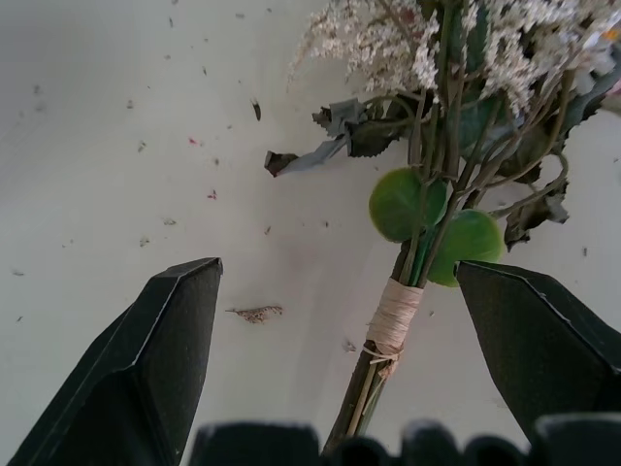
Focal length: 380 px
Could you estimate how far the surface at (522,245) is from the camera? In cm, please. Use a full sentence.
The surface at (522,245) lies at roughly 16 centimetres from the camera.

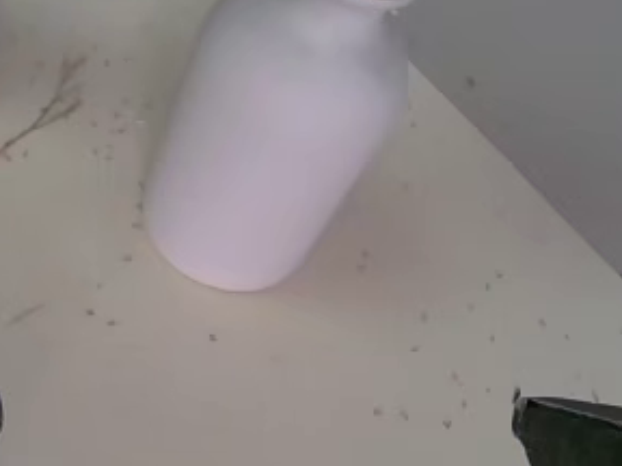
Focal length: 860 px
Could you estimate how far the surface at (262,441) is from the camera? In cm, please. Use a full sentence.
The surface at (262,441) lies at roughly 33 centimetres from the camera.

